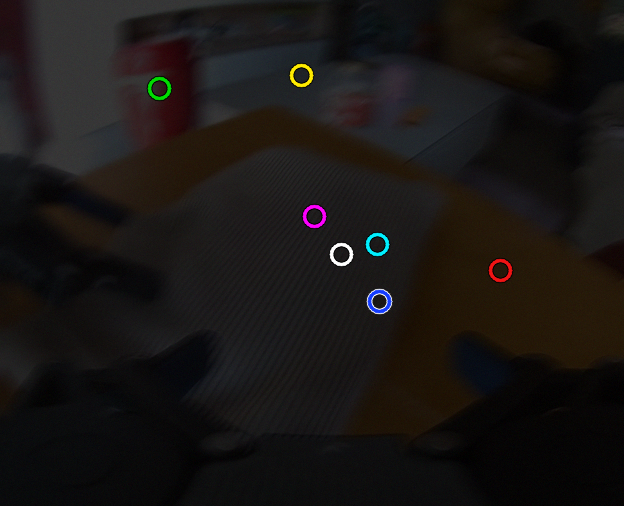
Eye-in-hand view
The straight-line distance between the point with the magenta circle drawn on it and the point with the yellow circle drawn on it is 952 millimetres.
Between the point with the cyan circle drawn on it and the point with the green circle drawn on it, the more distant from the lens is the point with the green circle drawn on it.
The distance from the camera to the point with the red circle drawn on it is 287 millimetres.
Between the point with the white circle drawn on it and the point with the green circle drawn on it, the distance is 873 millimetres.
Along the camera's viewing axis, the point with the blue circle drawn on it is 222 millimetres out.
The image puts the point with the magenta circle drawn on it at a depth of 258 millimetres.
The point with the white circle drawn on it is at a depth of 239 millimetres.
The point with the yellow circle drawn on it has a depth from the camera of 1049 millimetres.
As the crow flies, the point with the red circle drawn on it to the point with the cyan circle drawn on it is 127 millimetres.
